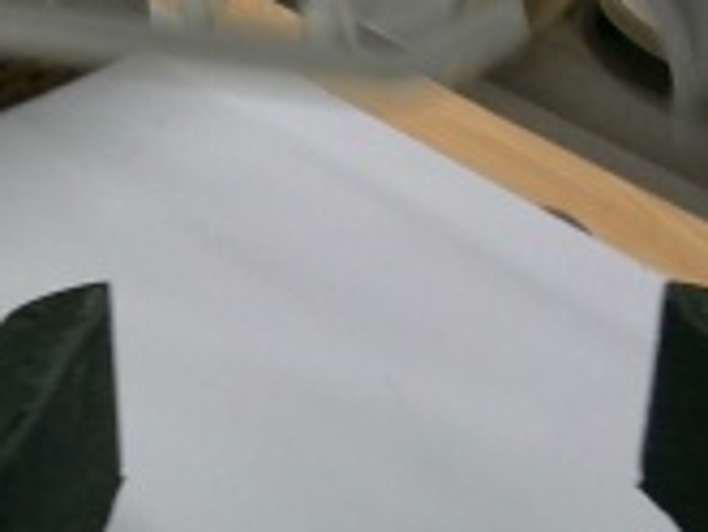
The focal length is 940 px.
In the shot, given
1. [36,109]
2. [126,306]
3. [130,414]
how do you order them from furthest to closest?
[36,109] → [126,306] → [130,414]

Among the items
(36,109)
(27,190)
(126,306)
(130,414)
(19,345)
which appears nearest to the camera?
(19,345)

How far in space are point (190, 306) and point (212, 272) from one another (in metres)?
0.024

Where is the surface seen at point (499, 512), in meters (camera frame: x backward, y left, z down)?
(-0.355, -0.055, 0.094)

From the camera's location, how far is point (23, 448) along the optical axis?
0.071 m

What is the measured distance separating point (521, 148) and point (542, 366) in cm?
20.4

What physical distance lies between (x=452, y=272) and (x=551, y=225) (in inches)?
2.94

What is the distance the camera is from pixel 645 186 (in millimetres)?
1670

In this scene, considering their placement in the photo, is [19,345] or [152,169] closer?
[19,345]

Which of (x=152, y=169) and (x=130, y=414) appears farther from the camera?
(x=152, y=169)

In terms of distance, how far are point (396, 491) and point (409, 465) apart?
1.4cm

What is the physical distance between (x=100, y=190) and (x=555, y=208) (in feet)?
0.843

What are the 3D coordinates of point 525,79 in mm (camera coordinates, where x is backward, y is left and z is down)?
(-1871, -335, -367)

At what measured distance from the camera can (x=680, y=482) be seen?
3.82 inches

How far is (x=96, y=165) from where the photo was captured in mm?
461

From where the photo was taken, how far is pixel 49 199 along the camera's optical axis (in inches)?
17.19

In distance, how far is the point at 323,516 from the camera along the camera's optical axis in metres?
0.337

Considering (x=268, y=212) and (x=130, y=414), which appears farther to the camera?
(x=268, y=212)

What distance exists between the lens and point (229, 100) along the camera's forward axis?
526 millimetres

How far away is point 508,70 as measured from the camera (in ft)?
6.196

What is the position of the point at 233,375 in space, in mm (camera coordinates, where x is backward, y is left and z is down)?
(-379, 50, 45)

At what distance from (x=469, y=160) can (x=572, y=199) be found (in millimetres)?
64

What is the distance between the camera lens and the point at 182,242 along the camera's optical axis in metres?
0.431
